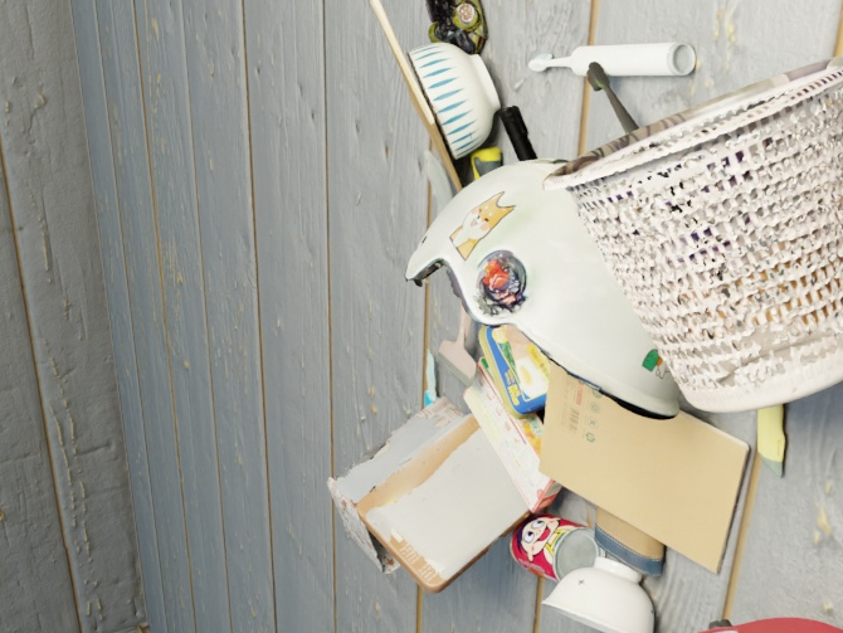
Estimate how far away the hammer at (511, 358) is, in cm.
123.3
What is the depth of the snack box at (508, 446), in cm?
121.6
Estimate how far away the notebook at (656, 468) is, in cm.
105.5
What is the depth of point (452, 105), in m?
1.13
